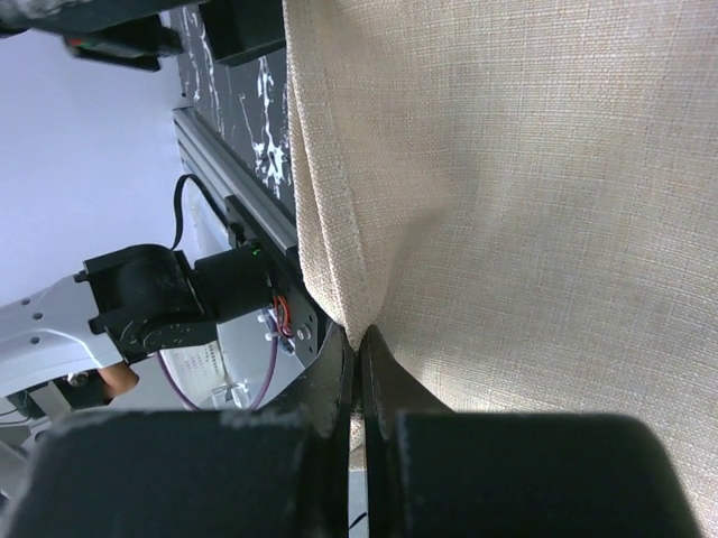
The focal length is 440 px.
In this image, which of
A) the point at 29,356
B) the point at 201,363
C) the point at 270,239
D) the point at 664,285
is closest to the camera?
the point at 664,285

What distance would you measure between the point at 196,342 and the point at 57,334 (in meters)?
0.100

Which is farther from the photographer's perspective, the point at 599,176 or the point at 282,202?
the point at 282,202

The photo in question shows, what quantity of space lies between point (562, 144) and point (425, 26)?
5.0cm

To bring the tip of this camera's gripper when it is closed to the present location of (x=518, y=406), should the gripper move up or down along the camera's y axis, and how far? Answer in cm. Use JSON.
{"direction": "down", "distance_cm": 2.5}

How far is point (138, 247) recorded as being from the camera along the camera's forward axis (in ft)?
1.183

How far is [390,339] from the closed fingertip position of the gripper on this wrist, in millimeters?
11

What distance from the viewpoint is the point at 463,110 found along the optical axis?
5.05 inches

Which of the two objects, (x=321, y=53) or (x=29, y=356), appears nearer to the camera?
(x=321, y=53)

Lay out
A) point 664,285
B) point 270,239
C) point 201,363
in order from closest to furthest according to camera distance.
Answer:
point 664,285, point 270,239, point 201,363

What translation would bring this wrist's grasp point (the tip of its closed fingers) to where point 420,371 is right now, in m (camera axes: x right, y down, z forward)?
(0.021, 0.015, 0.004)

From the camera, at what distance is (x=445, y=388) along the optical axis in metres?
0.153

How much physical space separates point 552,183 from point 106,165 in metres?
0.610

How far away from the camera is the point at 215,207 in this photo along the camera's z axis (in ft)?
1.772

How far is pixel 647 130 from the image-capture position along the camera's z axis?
0.104m

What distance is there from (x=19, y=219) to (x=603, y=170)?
0.669m

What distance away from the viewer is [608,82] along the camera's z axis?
0.106 m

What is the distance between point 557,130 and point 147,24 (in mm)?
140

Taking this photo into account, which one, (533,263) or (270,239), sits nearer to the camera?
(533,263)

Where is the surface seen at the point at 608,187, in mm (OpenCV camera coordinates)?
(64, -23, 114)

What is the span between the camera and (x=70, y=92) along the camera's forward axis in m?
0.501

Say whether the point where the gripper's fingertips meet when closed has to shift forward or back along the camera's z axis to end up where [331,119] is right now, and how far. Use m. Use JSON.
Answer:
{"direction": "back", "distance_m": 0.024}

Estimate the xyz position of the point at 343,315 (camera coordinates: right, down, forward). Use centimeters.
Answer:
(-0.5, 1.1, 12.1)

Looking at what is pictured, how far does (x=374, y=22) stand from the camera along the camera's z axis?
126mm

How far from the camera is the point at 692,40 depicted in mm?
95

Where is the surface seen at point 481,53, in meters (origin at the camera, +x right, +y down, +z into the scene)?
(0.032, -0.060, 0.119)

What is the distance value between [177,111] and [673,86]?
58.1 cm
